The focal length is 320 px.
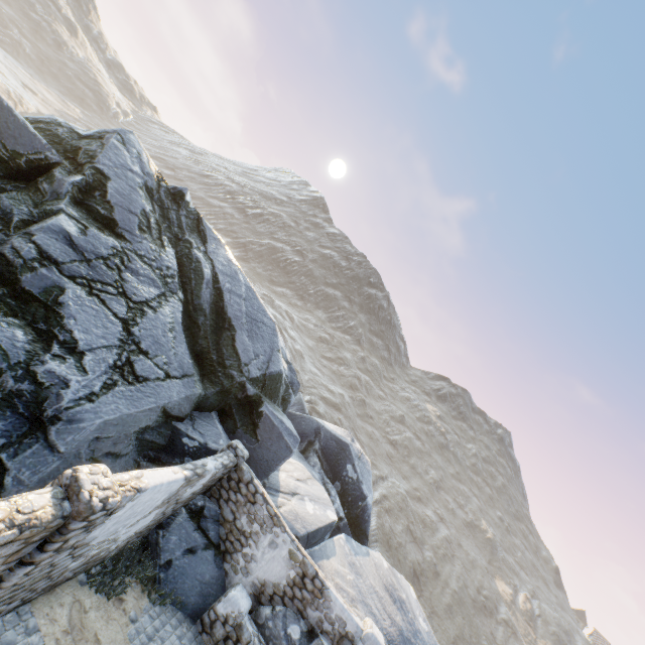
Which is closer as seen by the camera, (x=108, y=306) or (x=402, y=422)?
(x=108, y=306)

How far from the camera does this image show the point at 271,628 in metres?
8.69

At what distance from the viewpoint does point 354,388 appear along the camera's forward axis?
59.2 meters

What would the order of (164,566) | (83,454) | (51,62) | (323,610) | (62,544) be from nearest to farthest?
1. (62,544)
2. (83,454)
3. (164,566)
4. (323,610)
5. (51,62)

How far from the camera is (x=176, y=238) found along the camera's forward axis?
42.8 ft

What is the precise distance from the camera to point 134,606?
24.4ft

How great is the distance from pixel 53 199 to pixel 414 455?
60171mm

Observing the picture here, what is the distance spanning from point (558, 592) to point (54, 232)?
346 feet

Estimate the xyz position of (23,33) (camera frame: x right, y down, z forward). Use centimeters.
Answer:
(-6938, -6704, 7488)

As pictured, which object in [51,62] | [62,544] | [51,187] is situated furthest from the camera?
[51,62]

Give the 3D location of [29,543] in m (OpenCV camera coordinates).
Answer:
(-3.59, 2.72, 3.96)

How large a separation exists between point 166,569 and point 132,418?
4104mm

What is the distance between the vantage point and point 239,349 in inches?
504

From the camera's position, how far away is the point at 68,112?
227 ft

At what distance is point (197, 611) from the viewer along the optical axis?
8609mm

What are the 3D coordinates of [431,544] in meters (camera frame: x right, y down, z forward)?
(13.31, 27.05, 39.25)

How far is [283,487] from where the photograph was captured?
43.7 ft

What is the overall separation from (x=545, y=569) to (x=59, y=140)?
10593cm

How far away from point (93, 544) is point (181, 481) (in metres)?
1.71

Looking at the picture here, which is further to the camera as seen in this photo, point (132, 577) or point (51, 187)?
point (51, 187)

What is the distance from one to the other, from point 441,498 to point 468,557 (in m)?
9.76

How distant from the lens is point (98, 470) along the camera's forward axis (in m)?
4.77

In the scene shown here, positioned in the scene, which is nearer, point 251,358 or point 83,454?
point 83,454
